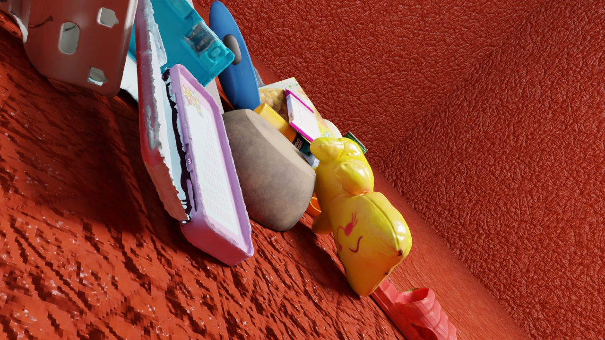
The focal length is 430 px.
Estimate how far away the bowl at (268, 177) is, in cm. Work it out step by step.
Endpoints: (248, 109), (281, 232)
Actual span ≈ 15.3 cm
Apparent span = √((281 - 248)² + (232 - 109)²) = 127 px
Depth = focal length · actual span / apparent span = 430 · 15.3 / 127 = 51.8 cm
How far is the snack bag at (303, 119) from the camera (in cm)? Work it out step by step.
Endpoints: (286, 89), (310, 143)
Actual span ≈ 9.9 cm
Apparent span = √((310 - 286)² + (143 - 89)²) = 59 px
Depth = focal length · actual span / apparent span = 430 · 9.9 / 59 = 72.2 cm
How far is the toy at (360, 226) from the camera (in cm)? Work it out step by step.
Endpoints: (311, 143), (391, 272)
Actual span ≈ 19.4 cm
Apparent span = √((391 - 311)² + (272 - 143)²) = 152 px
Depth = focal length · actual span / apparent span = 430 · 19.4 / 152 = 54.9 cm
